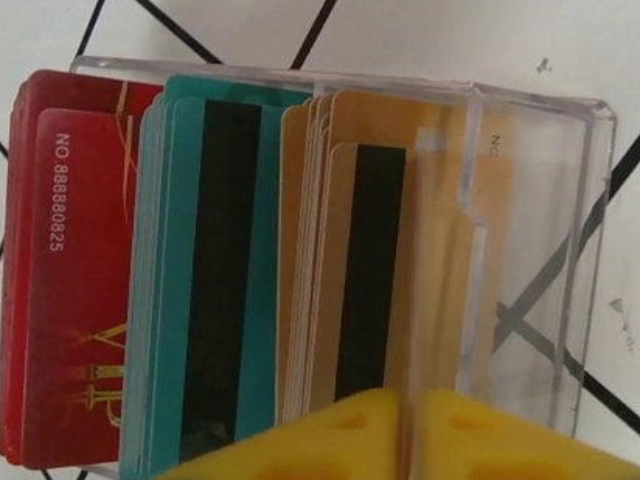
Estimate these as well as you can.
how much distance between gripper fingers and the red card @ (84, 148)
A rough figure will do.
Roughly 10 centimetres.
